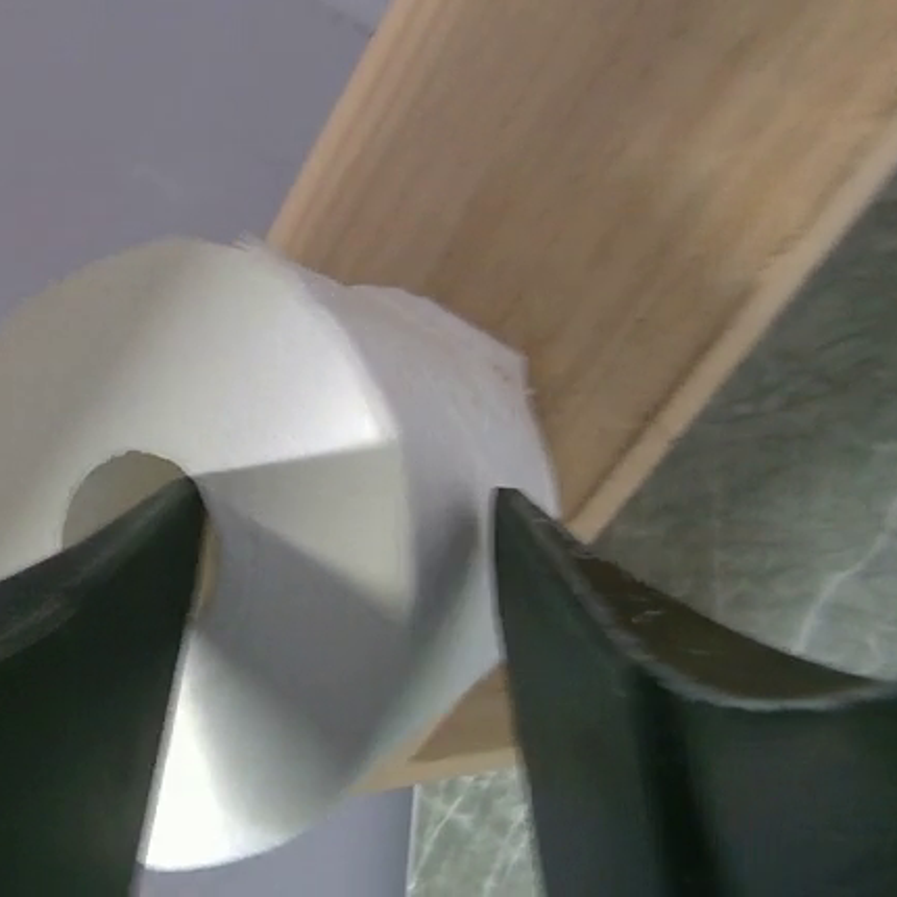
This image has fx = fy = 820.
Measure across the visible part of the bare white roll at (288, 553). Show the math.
True size: about 10.5 cm
Opposite edges: (74, 276), (424, 728)
Size in pixels = sqrt((424 - 74)^2 + (728 - 276)^2) = 572 px
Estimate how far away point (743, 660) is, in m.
0.073
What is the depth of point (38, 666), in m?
0.077
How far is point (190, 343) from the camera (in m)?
0.143
